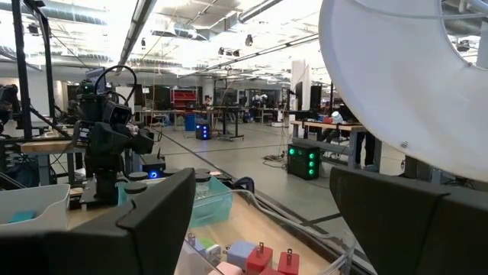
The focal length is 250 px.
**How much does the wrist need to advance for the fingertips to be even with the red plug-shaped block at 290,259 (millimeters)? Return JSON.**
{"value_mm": 172}

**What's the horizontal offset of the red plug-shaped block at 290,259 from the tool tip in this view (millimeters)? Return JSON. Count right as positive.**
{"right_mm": 58}

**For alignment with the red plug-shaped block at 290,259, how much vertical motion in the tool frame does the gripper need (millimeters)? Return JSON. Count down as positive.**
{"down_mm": 234}

